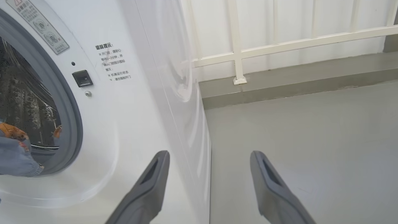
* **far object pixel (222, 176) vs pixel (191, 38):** pixel (191, 38)
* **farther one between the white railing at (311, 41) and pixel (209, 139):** the white railing at (311, 41)
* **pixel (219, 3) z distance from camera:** 37 in
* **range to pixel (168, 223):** 16 in
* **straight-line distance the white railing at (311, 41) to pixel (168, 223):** 40 in
